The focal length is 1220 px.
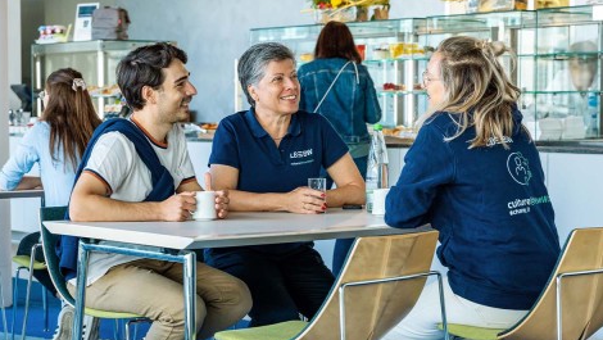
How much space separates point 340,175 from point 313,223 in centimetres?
72

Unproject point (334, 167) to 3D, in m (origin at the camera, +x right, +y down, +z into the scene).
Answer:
(0.12, -0.01, 4.30)

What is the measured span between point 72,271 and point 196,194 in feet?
1.72

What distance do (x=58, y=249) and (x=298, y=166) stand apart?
34.1 inches

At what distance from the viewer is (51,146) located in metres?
5.07

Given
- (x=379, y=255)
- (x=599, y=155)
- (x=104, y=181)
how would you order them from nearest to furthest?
(x=379, y=255) → (x=104, y=181) → (x=599, y=155)

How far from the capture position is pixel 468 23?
6.95 metres

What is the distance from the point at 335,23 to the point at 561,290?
11.4 ft

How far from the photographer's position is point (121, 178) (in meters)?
3.76

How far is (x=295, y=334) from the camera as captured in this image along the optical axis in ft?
11.2

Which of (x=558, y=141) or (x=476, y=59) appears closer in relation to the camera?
(x=476, y=59)

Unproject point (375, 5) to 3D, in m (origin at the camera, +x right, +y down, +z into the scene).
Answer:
(0.45, -1.01, 7.48)

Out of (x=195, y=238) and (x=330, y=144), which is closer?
(x=195, y=238)

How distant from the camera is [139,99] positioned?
3892 mm

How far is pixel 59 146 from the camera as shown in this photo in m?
5.08

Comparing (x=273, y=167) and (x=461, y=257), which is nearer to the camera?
(x=461, y=257)

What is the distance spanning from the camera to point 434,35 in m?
7.11

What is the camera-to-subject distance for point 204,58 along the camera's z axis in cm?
1141

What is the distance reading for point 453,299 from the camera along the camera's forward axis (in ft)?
11.6

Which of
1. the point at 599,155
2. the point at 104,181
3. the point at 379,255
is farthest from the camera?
the point at 599,155

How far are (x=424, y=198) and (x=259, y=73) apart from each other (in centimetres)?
95

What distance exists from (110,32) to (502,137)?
603 cm

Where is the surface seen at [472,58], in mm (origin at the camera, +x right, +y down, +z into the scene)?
(488, -318, 3493)
